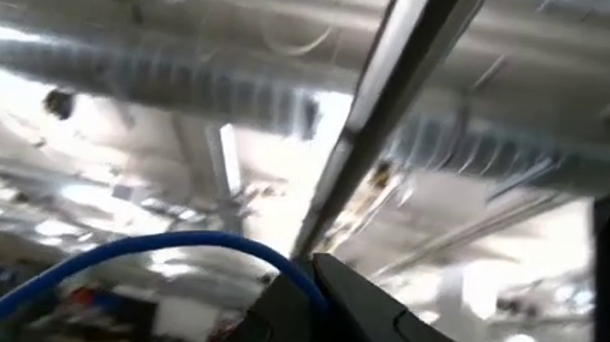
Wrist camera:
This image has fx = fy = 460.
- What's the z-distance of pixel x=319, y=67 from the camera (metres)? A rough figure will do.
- Estimated at 2.70 metres.
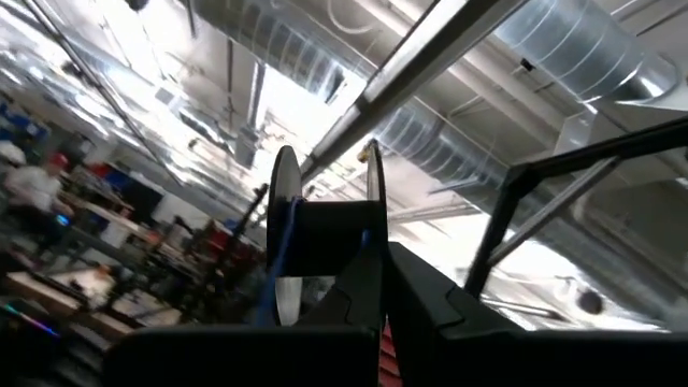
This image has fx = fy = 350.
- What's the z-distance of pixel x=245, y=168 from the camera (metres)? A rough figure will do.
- Estimated at 5.74 metres.
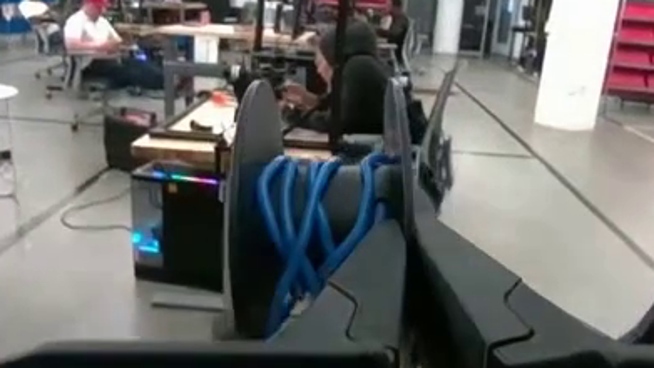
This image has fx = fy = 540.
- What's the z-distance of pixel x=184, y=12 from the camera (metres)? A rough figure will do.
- Estimated at 5.31 metres.
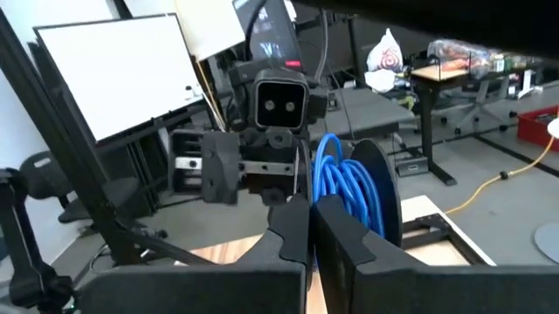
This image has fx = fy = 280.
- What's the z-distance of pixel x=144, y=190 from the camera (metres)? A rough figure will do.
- Estimated at 2.67 metres.
